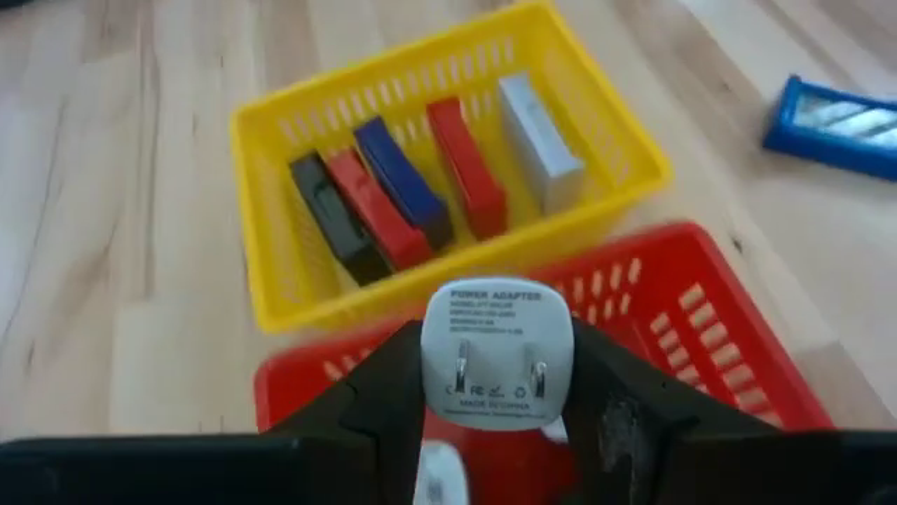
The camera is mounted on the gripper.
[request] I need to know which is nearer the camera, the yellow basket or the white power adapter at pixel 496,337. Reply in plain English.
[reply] the white power adapter
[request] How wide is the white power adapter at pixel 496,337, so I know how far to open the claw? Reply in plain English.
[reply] Somewhere near 2.9 centimetres.
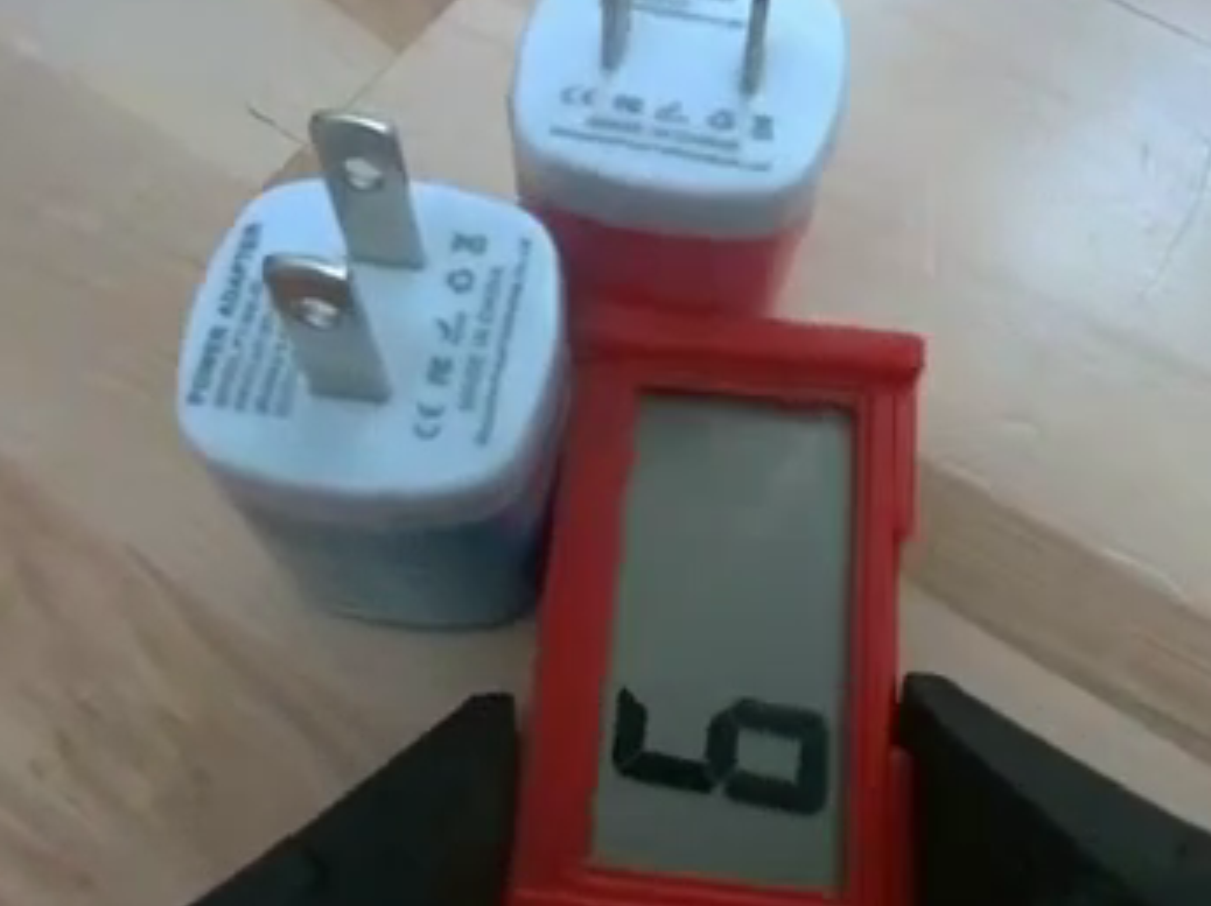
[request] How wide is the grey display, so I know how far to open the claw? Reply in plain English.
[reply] Somewhere near 2.1 centimetres.
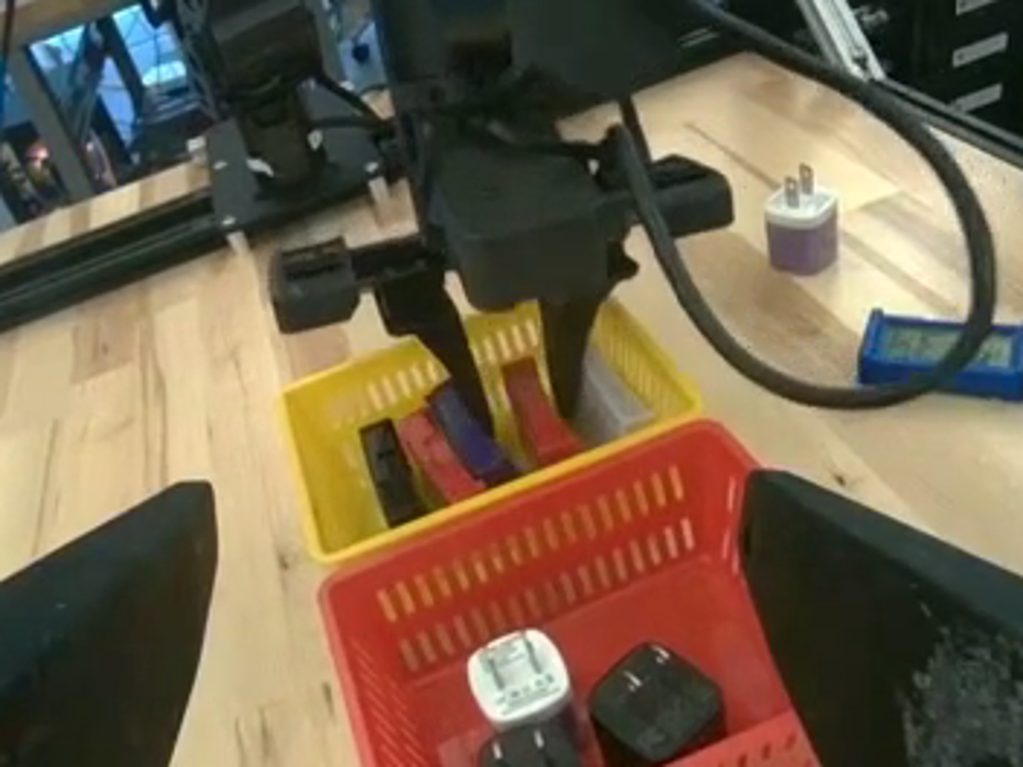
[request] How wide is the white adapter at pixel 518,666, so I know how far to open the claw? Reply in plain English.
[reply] Somewhere near 2.9 centimetres.
